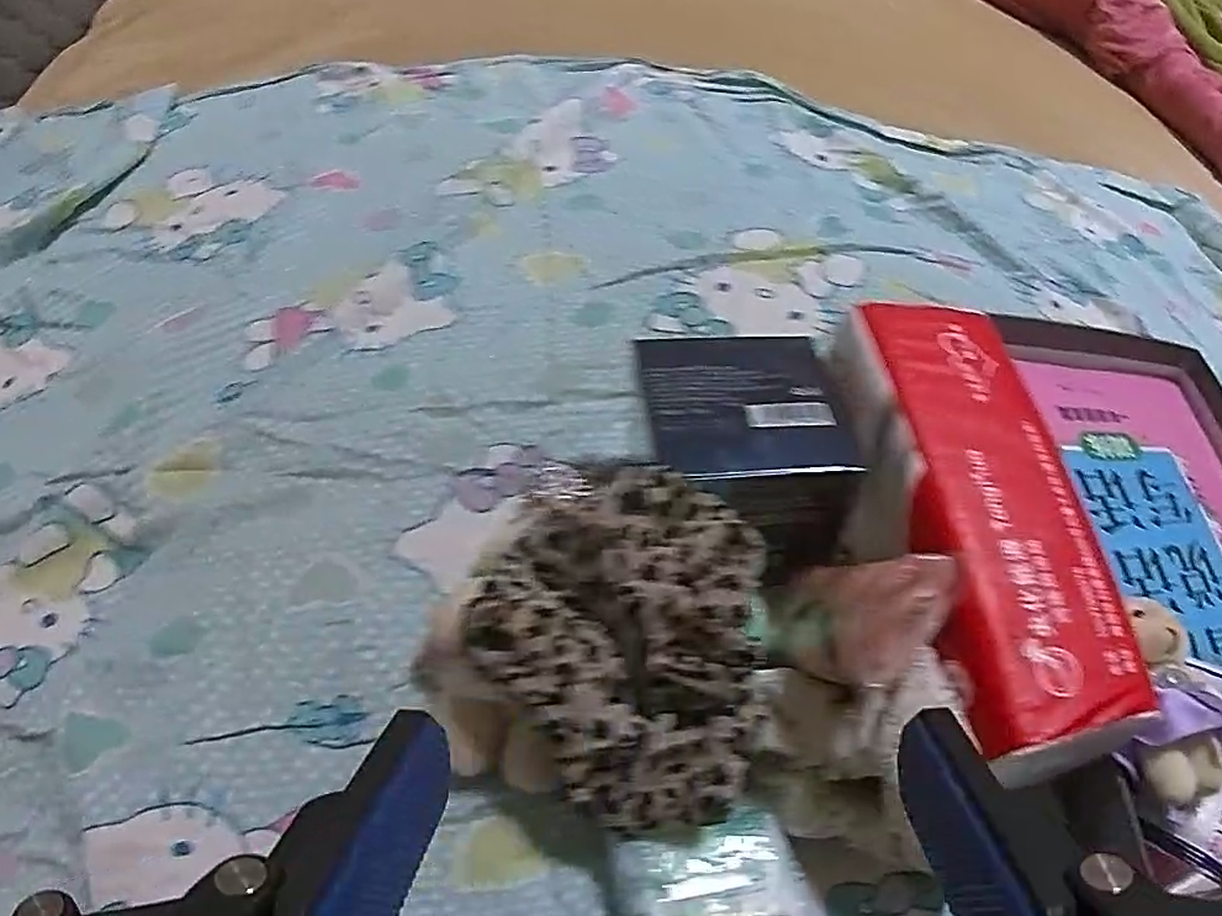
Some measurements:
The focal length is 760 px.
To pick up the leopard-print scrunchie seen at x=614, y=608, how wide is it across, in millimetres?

86

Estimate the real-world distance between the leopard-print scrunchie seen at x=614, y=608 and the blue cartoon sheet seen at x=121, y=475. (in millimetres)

238

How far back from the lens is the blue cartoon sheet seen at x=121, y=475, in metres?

0.267

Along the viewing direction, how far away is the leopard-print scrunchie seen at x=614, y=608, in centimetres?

21.5

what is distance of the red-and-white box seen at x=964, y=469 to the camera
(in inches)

9.4

